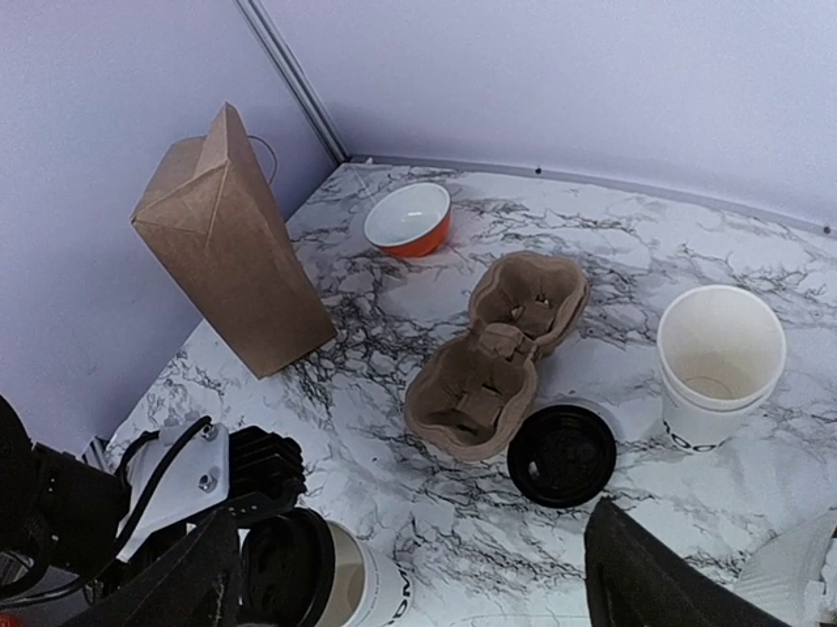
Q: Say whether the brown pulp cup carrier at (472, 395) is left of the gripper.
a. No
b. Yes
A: a. No
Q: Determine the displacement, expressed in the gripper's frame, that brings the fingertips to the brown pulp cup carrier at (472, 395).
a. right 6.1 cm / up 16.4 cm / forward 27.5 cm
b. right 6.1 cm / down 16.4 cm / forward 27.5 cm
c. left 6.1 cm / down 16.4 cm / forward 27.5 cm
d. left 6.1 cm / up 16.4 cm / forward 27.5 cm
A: b. right 6.1 cm / down 16.4 cm / forward 27.5 cm
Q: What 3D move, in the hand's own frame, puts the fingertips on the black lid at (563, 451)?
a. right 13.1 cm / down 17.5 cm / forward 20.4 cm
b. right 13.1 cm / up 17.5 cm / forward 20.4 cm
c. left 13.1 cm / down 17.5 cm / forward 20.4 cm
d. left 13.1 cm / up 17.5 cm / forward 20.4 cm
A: a. right 13.1 cm / down 17.5 cm / forward 20.4 cm
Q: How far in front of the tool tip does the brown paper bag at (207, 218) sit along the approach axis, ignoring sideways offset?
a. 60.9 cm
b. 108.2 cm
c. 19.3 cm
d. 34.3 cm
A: d. 34.3 cm
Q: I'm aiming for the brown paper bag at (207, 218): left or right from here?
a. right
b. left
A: b. left
